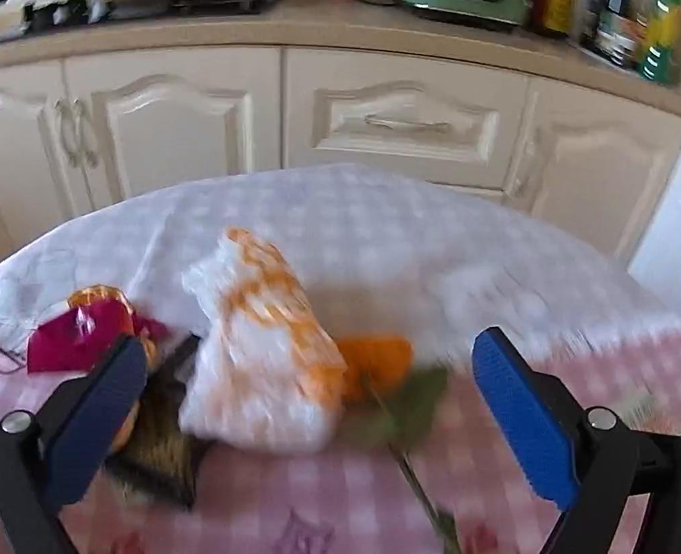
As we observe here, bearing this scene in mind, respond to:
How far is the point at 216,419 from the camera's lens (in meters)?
0.137

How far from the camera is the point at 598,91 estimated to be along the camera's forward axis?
57.5cm

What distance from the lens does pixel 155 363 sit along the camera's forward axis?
7.71 inches

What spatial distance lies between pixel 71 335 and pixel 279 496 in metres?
0.113

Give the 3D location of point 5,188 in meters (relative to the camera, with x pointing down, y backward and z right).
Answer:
(-0.180, -0.731, -0.788)

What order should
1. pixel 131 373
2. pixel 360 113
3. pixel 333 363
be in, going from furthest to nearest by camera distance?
pixel 360 113, pixel 333 363, pixel 131 373

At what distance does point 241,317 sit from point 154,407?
6.4 centimetres

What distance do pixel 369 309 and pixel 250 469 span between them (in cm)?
11.5

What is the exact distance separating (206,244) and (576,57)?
71.3 centimetres

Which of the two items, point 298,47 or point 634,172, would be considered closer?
point 298,47

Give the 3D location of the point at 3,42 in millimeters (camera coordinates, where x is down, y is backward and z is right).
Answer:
(-438, -522, -667)

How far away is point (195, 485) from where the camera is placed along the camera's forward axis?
155mm

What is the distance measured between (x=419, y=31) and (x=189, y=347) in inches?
22.13

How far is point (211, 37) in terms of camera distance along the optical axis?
536mm

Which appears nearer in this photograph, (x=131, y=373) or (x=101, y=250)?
(x=131, y=373)

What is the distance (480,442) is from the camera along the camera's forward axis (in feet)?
0.612

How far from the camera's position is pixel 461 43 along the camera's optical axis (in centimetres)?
54.1

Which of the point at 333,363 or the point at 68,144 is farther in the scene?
the point at 68,144

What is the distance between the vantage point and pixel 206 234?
0.924ft

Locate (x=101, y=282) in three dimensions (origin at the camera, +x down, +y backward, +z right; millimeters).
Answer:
(8, -237, -152)

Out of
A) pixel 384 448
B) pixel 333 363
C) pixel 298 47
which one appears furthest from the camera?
pixel 298 47

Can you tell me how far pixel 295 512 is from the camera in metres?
0.156

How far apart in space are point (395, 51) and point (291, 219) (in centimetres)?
40.4
